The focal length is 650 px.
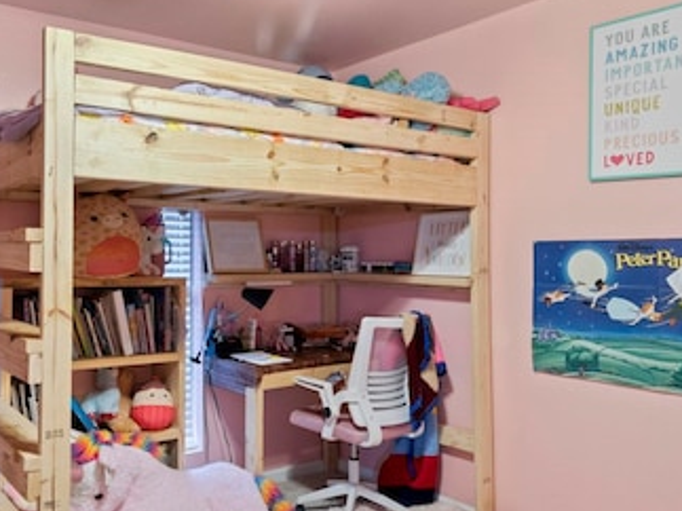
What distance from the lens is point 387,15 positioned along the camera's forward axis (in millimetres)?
3077

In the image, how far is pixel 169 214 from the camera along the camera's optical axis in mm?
3297

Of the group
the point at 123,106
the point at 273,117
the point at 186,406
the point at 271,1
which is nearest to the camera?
the point at 123,106

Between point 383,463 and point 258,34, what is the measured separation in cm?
224

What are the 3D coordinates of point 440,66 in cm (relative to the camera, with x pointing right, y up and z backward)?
(46, 92, -337)

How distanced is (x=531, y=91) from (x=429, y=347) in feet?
3.94

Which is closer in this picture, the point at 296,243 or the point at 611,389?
the point at 611,389

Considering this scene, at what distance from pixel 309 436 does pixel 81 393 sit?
1.43m

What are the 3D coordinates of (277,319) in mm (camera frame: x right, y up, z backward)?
(-374, -369, -3677)

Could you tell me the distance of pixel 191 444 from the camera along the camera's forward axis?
131 inches

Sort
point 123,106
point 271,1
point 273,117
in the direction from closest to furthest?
point 123,106, point 273,117, point 271,1

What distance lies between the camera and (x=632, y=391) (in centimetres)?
268

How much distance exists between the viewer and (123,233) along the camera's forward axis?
107 inches

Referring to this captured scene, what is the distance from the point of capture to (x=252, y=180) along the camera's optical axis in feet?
7.35

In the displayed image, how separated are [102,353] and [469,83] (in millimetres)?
2114

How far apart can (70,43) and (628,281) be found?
216 centimetres

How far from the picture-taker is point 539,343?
2950mm

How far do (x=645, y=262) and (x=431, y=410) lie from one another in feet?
3.71

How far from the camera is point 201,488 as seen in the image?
2.65 meters

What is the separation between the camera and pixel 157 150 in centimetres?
200

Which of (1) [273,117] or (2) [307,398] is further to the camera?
(2) [307,398]

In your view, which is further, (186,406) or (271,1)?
(186,406)

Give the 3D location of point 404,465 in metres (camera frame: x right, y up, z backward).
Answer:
(0.29, -1.04, -3.26)
